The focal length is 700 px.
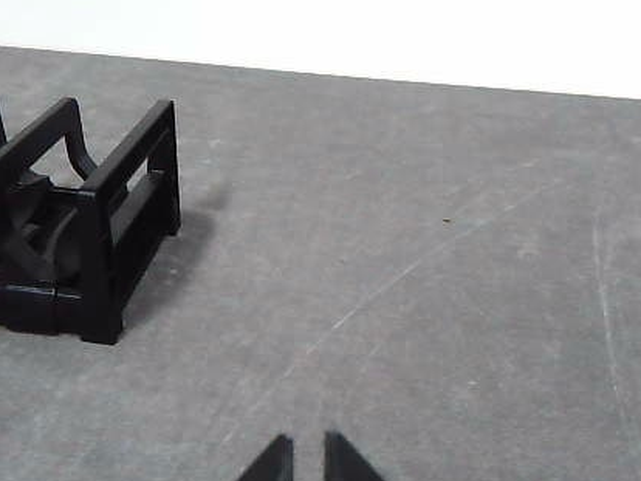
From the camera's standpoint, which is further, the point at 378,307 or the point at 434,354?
the point at 378,307

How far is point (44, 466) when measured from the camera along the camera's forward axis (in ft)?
0.84

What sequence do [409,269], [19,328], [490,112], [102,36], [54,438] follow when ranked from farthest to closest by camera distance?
[102,36] → [490,112] → [409,269] → [19,328] → [54,438]

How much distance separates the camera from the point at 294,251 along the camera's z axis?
1.331 feet

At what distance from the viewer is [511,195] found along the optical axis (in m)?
0.49

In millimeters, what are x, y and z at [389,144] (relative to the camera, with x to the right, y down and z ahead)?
(54, -75, 556)

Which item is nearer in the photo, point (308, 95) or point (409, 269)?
point (409, 269)

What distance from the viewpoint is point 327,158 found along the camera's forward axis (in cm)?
52.6

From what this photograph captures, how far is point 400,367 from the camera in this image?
0.32 metres

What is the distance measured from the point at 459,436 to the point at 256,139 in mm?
325

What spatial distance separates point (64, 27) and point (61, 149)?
253 mm

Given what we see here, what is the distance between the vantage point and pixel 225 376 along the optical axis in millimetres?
307

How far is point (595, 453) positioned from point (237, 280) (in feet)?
0.64

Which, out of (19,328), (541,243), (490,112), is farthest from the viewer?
(490,112)

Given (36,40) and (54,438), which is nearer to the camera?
(54,438)

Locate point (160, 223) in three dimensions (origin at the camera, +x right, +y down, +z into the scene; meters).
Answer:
(-0.091, -0.010, 0.397)

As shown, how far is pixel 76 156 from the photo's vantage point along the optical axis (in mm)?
392

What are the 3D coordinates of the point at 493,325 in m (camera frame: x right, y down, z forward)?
(0.088, 0.044, 0.355)

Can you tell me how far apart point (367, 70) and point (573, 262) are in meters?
0.35

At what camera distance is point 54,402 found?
0.937 feet

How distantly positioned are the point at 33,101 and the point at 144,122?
0.28 meters

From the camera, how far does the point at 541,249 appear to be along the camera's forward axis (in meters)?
0.43

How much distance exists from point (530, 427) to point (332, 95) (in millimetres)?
425
